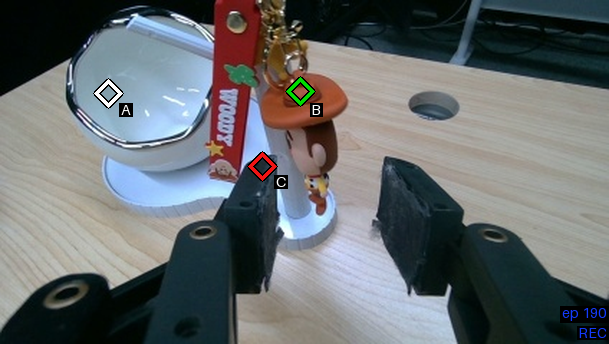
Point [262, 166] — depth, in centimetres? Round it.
The camera is 10 cm from point [262, 166].
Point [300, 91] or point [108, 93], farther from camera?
Point [108, 93] is further away.
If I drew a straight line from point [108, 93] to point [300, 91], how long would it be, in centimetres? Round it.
Around 23 cm.
